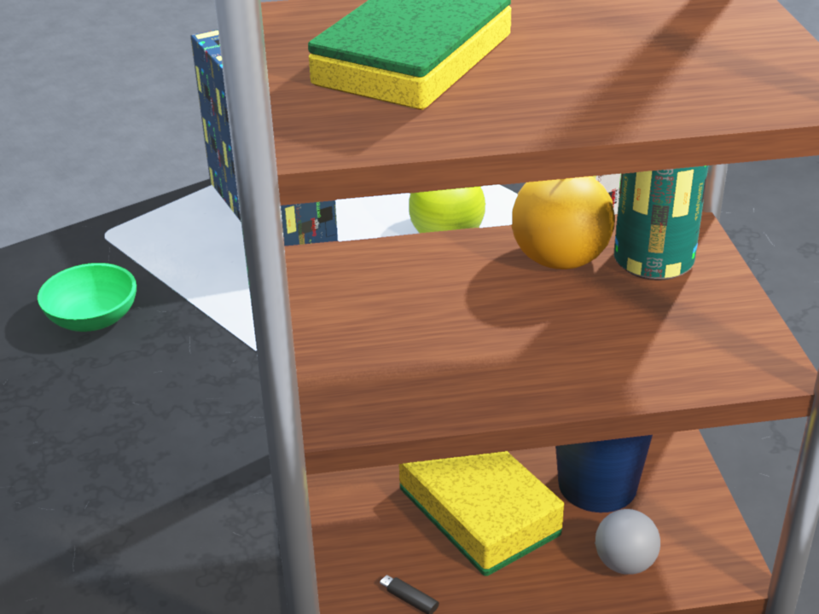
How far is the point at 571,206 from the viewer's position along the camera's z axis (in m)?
0.77

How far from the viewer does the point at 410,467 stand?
0.87 metres

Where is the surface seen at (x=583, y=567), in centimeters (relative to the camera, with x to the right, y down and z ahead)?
(11.7, 17.6, 82.9)

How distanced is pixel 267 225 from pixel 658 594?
0.40 m

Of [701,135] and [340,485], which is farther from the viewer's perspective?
[340,485]

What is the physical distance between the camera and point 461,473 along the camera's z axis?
0.86 metres

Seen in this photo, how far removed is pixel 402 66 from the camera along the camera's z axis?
1.988 feet

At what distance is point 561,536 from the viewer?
85.2cm

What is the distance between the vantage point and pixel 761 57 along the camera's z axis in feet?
2.16

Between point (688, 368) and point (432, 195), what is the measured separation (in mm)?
462

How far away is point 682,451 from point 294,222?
402mm

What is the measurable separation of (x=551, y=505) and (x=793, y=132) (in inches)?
13.20

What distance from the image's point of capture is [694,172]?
74.8 centimetres

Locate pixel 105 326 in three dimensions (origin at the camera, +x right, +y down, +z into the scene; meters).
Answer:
(-0.264, 0.017, 1.067)

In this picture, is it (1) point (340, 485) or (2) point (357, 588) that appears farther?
(1) point (340, 485)

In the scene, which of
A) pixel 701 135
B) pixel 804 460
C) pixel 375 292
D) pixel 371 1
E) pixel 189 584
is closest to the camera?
pixel 701 135

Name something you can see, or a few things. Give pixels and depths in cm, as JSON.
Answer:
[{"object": "plug", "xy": [409, 594], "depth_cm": 80.4}, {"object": "bowl", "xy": [88, 297], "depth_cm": 111.5}]

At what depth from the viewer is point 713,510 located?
0.87 meters
